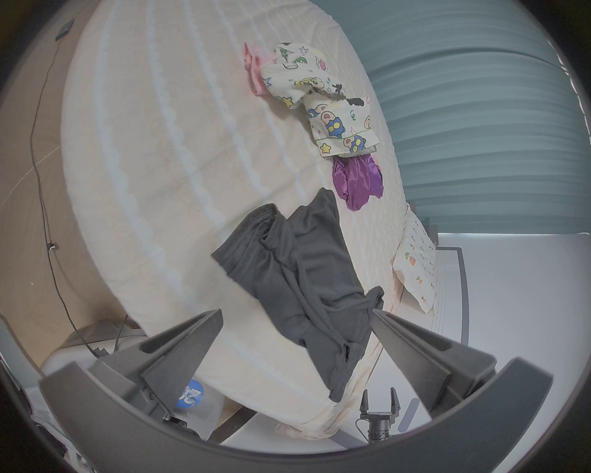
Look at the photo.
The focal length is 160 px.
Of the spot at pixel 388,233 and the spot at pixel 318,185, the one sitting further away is the spot at pixel 388,233.
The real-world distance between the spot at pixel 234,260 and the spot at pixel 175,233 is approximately 7 centimetres.
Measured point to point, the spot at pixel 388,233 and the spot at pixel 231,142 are 71 centimetres apart.
